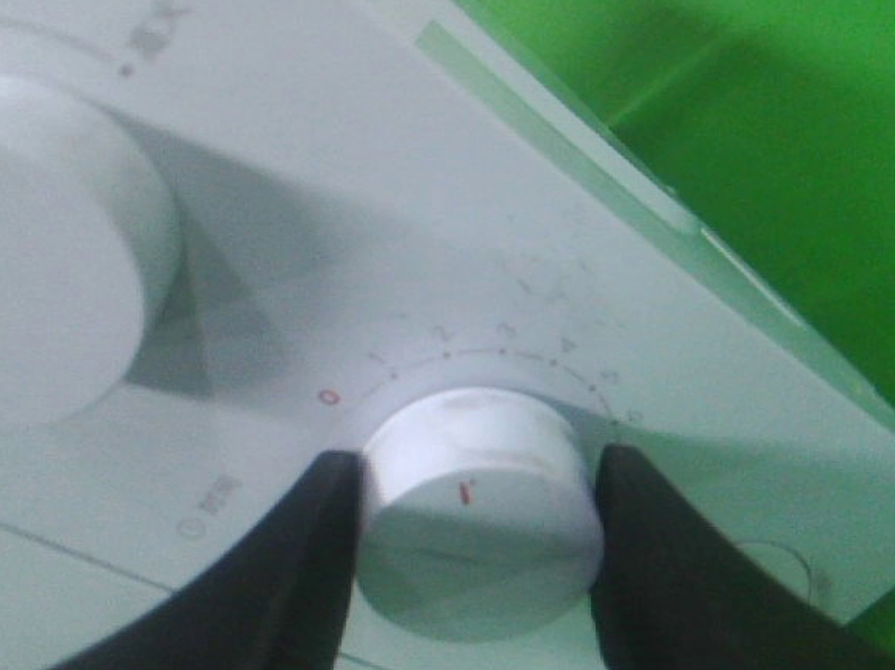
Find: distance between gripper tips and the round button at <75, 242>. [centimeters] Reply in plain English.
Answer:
About 6.8 cm straight-line.
